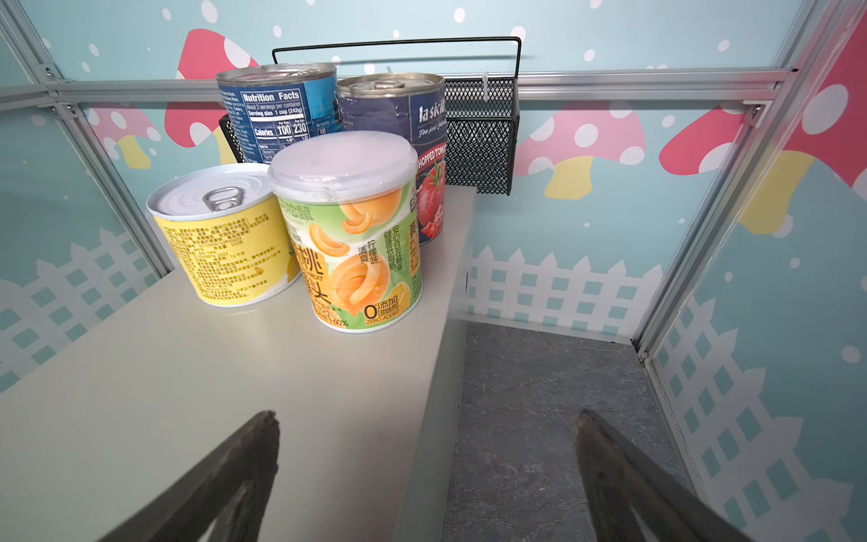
In camera coordinates, the yellow can at <215, 211> has a depth of 170 mm.
Distance from the fingertips to the dark blue can at <278, 98>: 209 mm.
The gripper is lined up with the yellow can at <215, 211> once it moves 116 mm to the left and 33 mm up.
